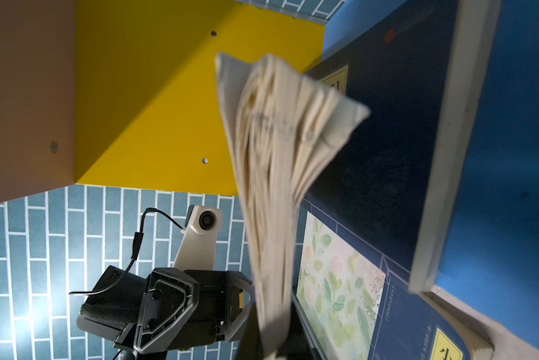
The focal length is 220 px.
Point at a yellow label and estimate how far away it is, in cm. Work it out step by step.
Pixel: (443, 345)
Endpoints: (432, 350), (462, 357)
Apparent size = √((462 - 432)² + (357 - 350)²) = 31 px
Real size ≈ 3.1 cm
Depth = focal length · real size / apparent size = 220 · 3.1 / 31 = 22.0 cm
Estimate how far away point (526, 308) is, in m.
0.08
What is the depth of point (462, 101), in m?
0.09
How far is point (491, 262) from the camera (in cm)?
9.1
